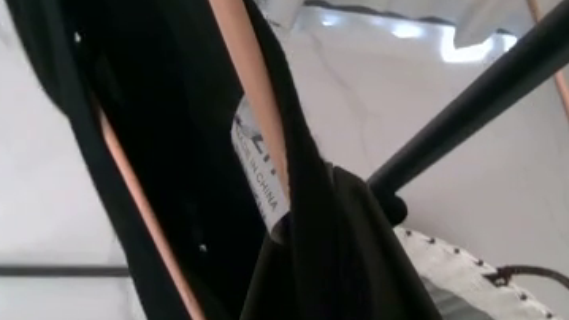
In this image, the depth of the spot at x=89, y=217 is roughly 1.05 m.
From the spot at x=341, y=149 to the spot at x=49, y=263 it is 0.69 m.
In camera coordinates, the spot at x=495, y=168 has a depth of 1.30 m.
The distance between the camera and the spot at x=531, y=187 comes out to 1.31 m.
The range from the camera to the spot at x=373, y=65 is 1.34 m.
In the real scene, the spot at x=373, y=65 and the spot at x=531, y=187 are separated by 0.51 m, point to point.
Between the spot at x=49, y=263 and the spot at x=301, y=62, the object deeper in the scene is the spot at x=301, y=62.
